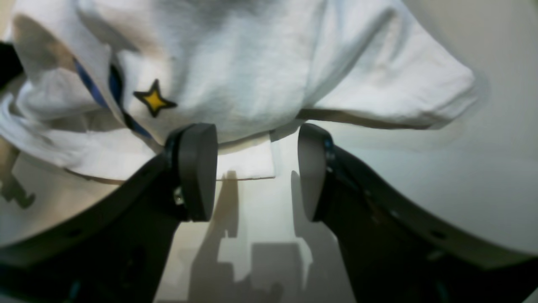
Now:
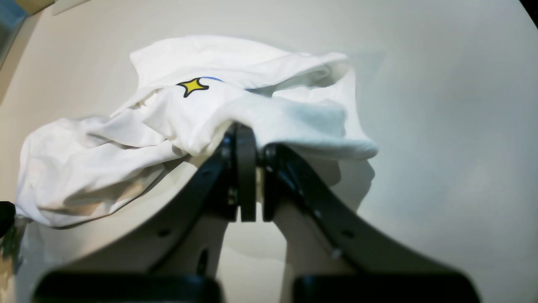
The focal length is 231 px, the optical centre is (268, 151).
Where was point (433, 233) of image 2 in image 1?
[506, 124]
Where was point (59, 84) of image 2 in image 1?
out of view
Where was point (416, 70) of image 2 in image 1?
out of view
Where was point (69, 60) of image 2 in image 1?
out of view
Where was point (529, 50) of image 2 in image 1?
out of view
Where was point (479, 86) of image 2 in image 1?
out of view
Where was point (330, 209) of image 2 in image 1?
on the gripper
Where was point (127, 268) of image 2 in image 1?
on the gripper
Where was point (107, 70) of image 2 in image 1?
out of view
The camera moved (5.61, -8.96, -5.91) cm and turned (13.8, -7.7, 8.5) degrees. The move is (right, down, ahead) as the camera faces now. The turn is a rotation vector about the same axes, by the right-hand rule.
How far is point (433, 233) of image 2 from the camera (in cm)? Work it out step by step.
Same point in image 1: (506, 124)
Lens distortion: small
Without the rotation = (506, 124) rotated by (-13.8, 7.7, -8.5) degrees = (571, 137)
Parallax in x = 571 - 433 = 138 px
Pixels from centre = 571 - 268 = 303 px
Depth = (focal length * move right - pixels from centre * move ahead) / parallax = (231 * 5.61 - 303 * (-5.91)) / 138 = (1295.91 - (-1790.73)) / 138 = 3086.64 / 138 = 22.4 cm
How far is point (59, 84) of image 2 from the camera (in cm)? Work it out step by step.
Same point in image 1: out of view, so can't triangulate
Estimated depth ≈ 42.2 cm
